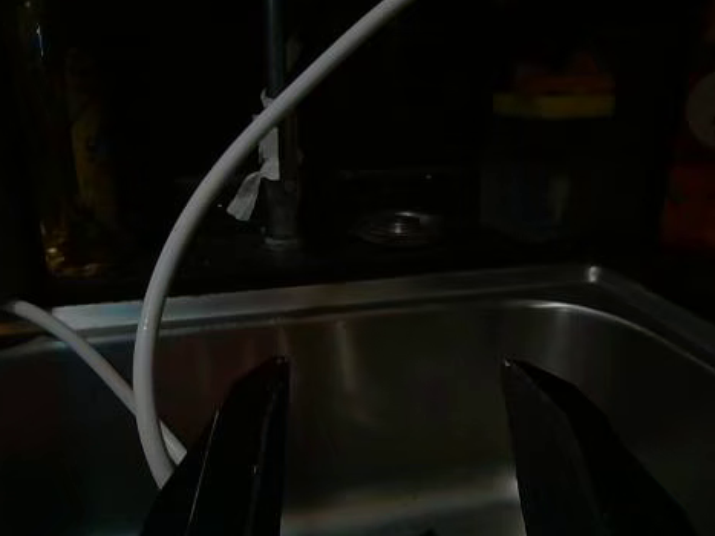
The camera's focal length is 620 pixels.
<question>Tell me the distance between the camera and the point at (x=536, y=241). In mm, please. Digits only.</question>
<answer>531</answer>
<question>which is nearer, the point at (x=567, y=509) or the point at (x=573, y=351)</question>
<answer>point at (x=567, y=509)</answer>
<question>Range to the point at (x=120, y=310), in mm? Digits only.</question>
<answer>447</answer>
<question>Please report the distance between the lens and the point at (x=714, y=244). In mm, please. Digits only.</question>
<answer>485</answer>
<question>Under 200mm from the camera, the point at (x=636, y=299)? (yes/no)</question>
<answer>No</answer>
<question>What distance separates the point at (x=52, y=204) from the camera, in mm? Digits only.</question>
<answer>439</answer>
